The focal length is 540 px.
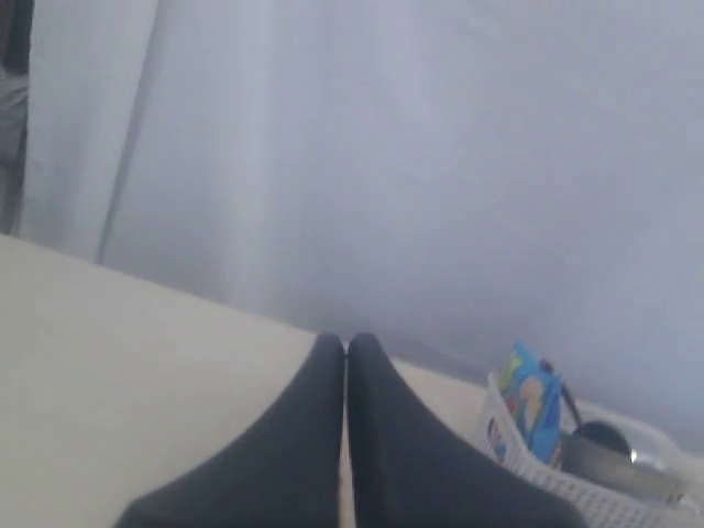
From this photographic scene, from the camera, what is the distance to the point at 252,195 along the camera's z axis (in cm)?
87.7

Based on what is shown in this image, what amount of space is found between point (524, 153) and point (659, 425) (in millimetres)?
510

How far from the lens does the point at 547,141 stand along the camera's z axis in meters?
0.817

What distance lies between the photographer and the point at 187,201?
888 millimetres

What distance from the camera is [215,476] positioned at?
6.2 centimetres

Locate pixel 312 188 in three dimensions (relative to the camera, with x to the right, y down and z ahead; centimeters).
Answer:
(-5.9, -8.2, 87.2)

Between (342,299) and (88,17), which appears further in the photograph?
(342,299)

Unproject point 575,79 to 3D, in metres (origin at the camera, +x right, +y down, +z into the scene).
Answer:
(0.321, -0.227, 0.775)

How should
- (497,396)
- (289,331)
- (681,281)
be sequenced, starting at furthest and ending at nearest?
(681,281)
(289,331)
(497,396)

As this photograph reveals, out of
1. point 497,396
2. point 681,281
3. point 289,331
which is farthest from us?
point 681,281

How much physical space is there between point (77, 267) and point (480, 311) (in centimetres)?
61.8

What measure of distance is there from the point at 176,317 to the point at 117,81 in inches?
15.35

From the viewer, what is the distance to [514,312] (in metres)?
0.920

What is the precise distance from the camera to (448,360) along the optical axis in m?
0.951

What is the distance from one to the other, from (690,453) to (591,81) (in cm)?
61.5

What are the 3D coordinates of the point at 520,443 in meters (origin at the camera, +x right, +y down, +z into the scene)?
(0.154, 0.184, 0.493)

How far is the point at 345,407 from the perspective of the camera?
8.9 cm

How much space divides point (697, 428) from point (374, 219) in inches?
24.83

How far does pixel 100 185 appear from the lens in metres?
0.874

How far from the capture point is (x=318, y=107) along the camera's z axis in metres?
0.819

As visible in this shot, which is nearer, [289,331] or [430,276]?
[289,331]

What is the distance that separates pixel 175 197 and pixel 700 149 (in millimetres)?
802
